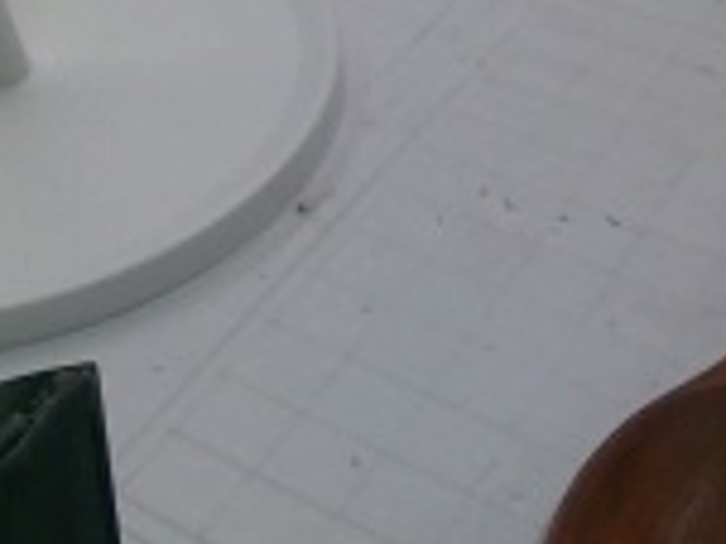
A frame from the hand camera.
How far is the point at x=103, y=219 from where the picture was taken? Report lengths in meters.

0.29

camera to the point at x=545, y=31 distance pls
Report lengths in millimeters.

357

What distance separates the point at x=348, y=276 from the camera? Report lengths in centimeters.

29

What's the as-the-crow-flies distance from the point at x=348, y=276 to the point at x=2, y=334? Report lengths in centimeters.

9

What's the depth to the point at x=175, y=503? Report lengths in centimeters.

24

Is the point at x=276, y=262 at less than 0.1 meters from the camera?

nope

